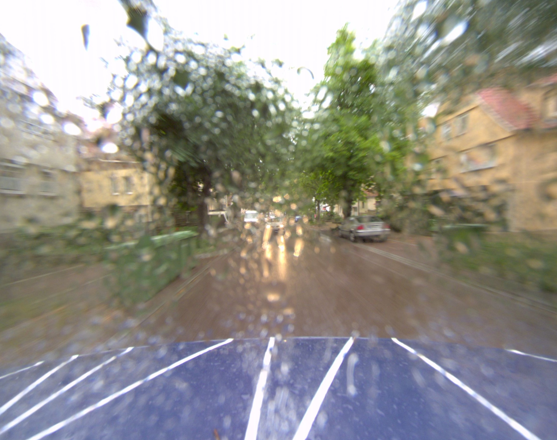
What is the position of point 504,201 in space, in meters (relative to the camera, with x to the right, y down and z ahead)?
(11.74, -0.95, 12.60)

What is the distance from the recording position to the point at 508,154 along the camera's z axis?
1293 cm

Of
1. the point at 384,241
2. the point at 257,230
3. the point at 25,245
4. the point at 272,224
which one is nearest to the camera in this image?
the point at 25,245

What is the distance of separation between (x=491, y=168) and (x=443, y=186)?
326cm

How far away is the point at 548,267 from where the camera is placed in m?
4.28

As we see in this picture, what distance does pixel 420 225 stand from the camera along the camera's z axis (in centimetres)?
1405

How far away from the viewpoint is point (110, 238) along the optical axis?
10940 mm

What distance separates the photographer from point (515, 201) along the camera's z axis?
12744 mm

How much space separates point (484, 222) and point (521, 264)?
57.6 feet

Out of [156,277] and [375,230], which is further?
[375,230]

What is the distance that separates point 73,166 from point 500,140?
75.4 feet

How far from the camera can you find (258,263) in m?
8.25

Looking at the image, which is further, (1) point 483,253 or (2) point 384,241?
(2) point 384,241

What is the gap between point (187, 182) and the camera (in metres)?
11.1

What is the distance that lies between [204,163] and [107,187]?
10657 millimetres

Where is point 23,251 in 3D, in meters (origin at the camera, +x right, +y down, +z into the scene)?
(-10.46, 1.27, 9.47)

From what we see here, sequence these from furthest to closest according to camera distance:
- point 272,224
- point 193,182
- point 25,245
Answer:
1. point 272,224
2. point 193,182
3. point 25,245

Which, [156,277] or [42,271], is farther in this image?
[42,271]

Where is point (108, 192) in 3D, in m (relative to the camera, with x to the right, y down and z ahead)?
(-13.06, -2.10, 17.84)

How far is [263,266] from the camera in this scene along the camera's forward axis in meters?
7.80

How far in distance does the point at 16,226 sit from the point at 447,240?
1522 cm

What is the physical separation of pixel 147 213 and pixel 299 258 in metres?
13.7

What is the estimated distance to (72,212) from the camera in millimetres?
12101
